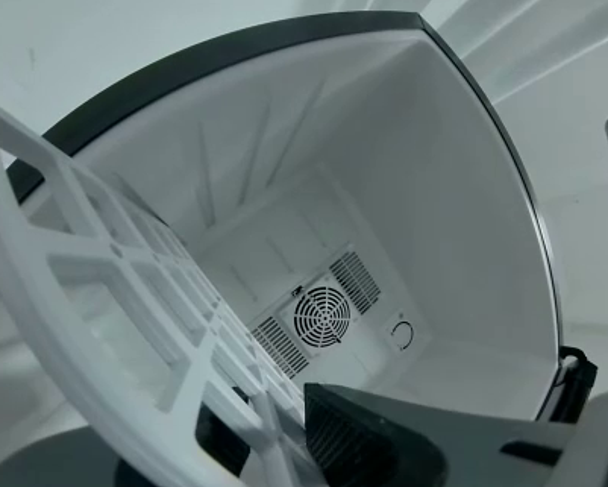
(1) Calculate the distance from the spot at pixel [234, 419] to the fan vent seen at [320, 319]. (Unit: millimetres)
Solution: 244
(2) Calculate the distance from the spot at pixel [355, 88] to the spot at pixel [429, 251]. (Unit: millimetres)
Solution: 203
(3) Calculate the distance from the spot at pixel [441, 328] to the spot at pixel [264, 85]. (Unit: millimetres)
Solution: 389
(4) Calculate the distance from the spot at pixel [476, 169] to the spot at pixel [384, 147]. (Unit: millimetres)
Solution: 93
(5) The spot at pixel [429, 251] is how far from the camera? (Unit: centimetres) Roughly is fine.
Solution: 27
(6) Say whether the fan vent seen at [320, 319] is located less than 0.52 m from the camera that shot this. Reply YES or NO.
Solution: YES.
